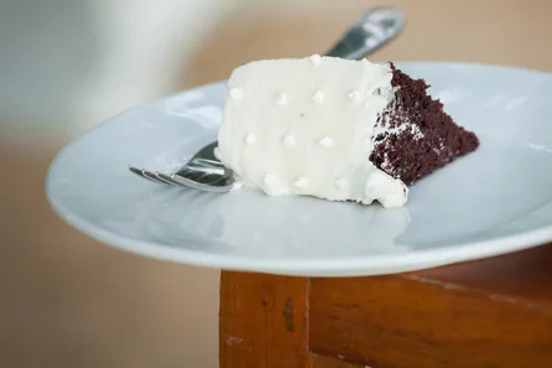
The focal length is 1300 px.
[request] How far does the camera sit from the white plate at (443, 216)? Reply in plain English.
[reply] Measured from the camera, the white plate at (443, 216) is 45.8 centimetres away.
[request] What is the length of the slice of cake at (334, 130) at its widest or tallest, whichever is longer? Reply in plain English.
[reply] Measured end to end, the slice of cake at (334, 130) is approximately 10.1 centimetres.
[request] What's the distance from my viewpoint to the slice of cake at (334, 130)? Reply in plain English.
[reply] The slice of cake at (334, 130) appears at a camera distance of 51.0 centimetres.
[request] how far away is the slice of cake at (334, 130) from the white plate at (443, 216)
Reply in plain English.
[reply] The Euclidean distance from the white plate at (443, 216) to the slice of cake at (334, 130) measures 7.2 centimetres.
